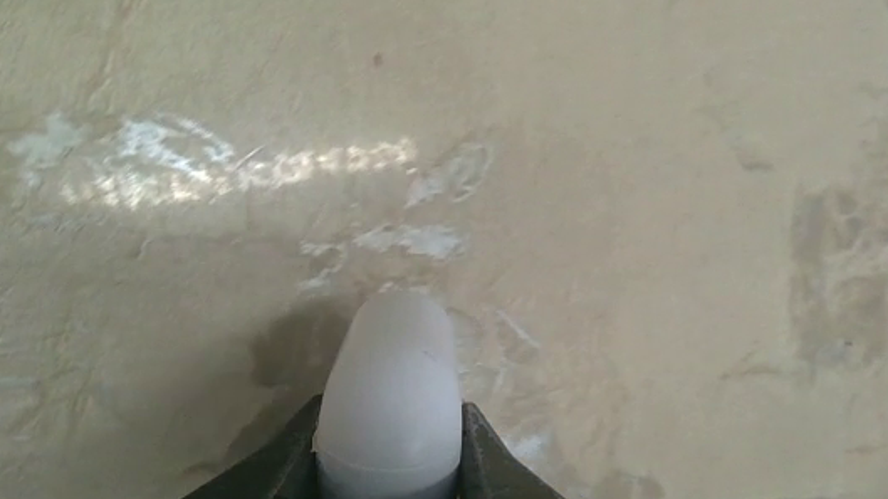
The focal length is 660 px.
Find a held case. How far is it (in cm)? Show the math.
Location: (386, 372)
Endpoints: (314, 444), (460, 449)
Span in pixels = sqrt((460 - 314)**2 + (449 - 444)**2) = 146 px
Physical span ~ 2.4 cm
Depth = focal length * physical span / span in pixels = 660 * 2.4 / 146 = 10.8 cm
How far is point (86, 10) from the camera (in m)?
0.14
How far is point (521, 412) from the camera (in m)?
0.20
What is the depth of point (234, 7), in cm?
15.4
